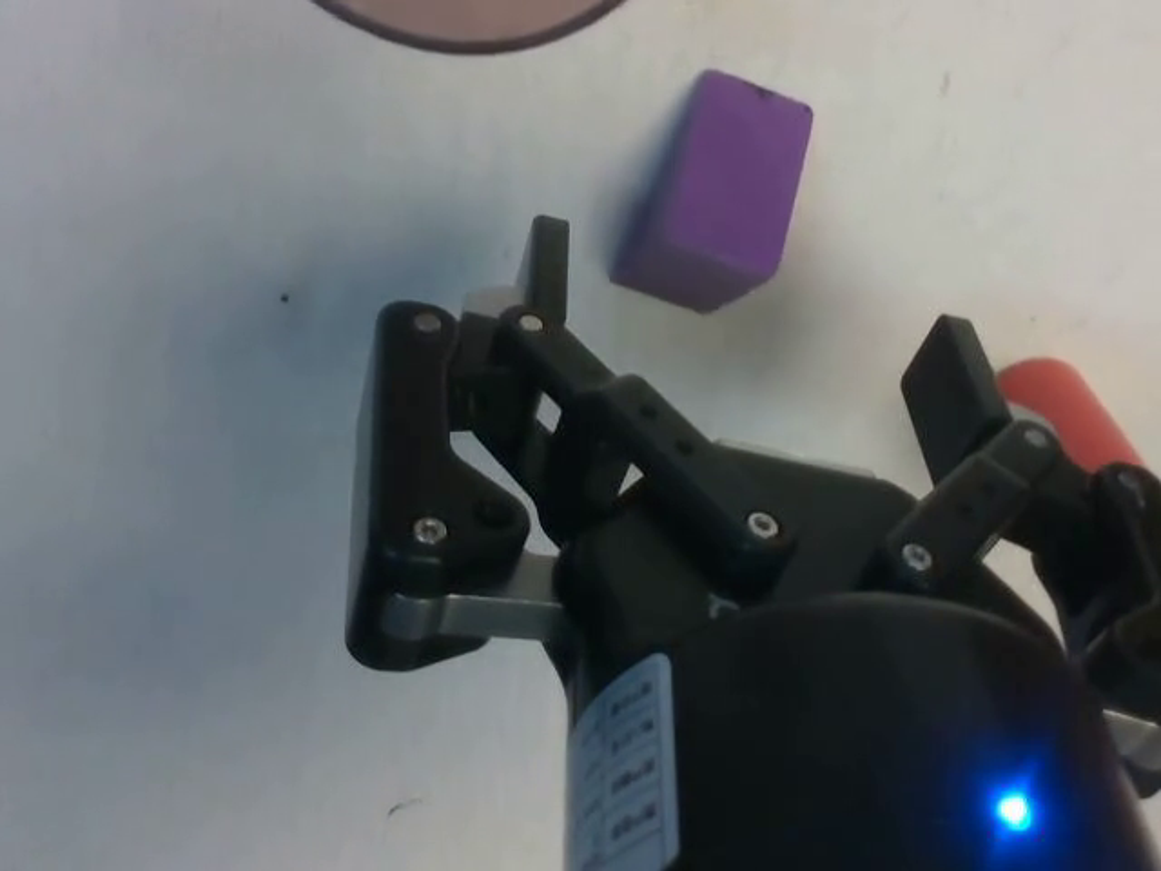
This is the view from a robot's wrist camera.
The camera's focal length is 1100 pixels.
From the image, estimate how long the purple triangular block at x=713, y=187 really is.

around 6 centimeters

